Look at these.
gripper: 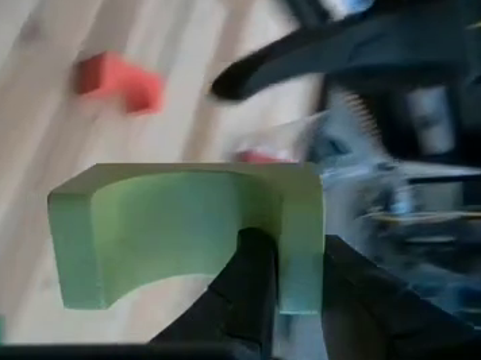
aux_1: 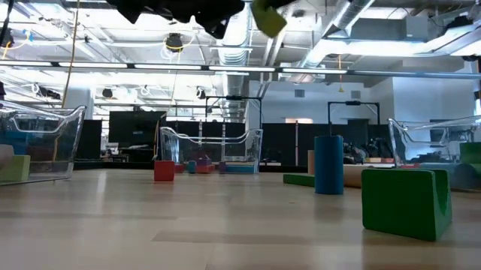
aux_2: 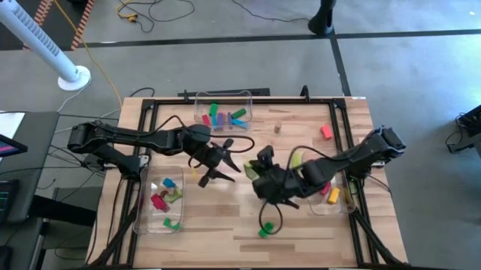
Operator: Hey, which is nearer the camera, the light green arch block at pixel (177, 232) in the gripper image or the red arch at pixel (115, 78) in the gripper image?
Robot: light green arch block
